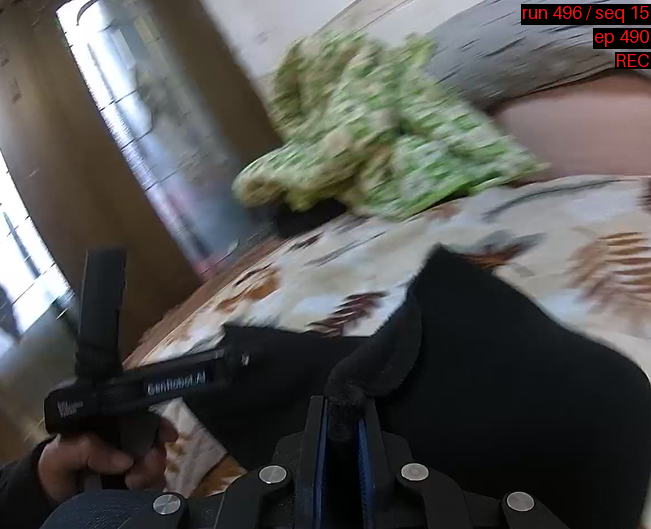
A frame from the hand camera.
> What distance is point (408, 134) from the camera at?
About 594 mm.
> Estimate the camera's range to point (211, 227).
About 1227 mm.
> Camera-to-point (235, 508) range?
About 57 mm.
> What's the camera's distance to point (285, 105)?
About 735 mm.
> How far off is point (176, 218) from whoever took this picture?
About 1144 mm.
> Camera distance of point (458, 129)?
About 529 mm.
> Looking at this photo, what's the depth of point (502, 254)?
About 344 mm.
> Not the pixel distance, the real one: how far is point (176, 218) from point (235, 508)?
About 1219 mm.
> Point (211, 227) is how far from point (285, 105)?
About 632 mm.
